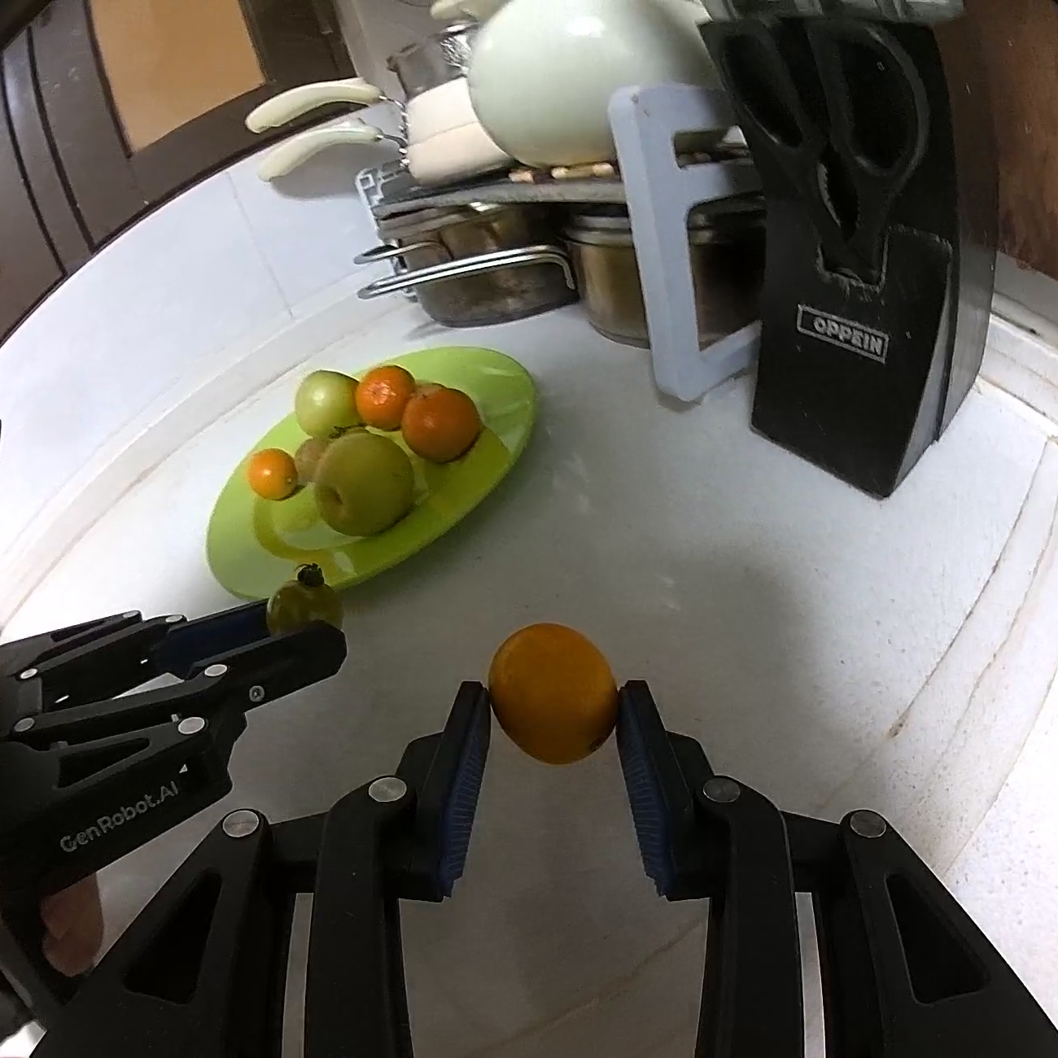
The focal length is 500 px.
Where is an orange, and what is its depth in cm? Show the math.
Location: (552, 684)
Opposite edges: (503, 642), (603, 742)
Size in the image = sqrt((603 - 503)^2 + (742 - 642)^2) = 141 px
True size: about 3.4 cm
Depth = focal length * true size / size in the image = 500 * 3.4 / 141 = 12.1 cm
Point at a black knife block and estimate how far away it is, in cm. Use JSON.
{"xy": [863, 373], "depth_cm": 16.4}
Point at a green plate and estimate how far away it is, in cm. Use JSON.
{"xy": [258, 541], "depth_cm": 25.6}
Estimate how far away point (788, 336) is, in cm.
18.7
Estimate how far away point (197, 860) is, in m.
0.051
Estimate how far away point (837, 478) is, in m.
0.206
